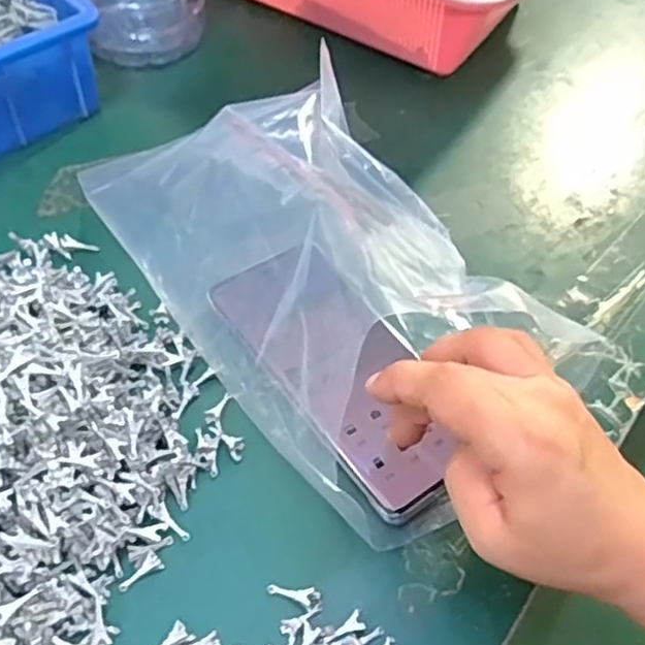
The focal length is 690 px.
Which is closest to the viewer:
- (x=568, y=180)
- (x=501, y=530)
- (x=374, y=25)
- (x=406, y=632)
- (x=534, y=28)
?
(x=501, y=530)

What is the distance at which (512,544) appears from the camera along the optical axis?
0.835 ft

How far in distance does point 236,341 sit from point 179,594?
0.425ft

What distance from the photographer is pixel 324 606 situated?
0.295m

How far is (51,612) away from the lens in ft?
0.896

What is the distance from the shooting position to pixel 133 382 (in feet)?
1.120

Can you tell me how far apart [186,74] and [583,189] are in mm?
304

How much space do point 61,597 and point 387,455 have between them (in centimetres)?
15.6

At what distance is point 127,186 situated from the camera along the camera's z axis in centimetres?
41.2

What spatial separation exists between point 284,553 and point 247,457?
50 millimetres

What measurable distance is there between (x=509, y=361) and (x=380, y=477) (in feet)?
0.280

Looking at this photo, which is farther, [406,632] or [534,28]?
[534,28]

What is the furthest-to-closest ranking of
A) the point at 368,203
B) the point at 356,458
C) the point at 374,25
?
the point at 374,25
the point at 368,203
the point at 356,458

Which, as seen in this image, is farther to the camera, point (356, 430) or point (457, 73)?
point (457, 73)

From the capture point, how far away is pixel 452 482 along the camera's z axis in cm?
27.9

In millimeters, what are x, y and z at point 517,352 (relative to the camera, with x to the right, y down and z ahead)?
(81, 13, 287)

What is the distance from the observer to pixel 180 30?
20.99 inches

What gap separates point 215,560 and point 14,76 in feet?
1.048

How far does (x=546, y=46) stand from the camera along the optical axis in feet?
1.892

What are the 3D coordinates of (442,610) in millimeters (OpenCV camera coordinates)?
(52, 127, 298)

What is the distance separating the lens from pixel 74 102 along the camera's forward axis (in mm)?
464

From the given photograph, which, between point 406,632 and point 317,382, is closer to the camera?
point 406,632

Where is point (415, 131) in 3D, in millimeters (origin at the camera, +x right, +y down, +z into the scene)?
(66, -136, 500)
